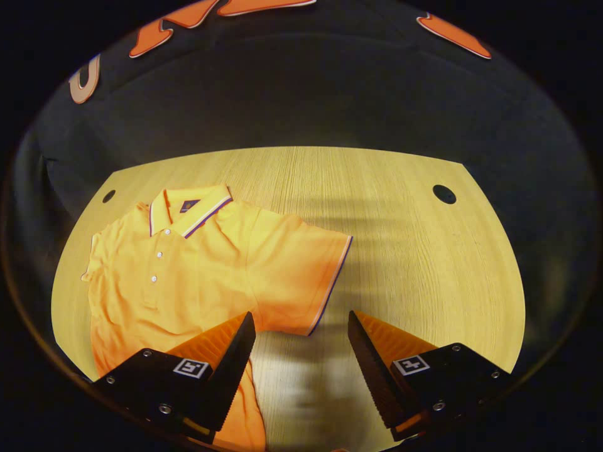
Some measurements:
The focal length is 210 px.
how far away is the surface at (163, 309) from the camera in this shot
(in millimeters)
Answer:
Approx. 199 mm
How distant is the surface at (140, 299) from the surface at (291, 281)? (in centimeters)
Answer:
Approx. 22.7 cm
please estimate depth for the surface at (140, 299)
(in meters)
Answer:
Approx. 0.205 m
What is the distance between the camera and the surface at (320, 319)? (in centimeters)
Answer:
Approx. 20.3 cm
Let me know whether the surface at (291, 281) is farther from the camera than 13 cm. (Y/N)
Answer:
Y
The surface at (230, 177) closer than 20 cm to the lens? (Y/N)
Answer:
N
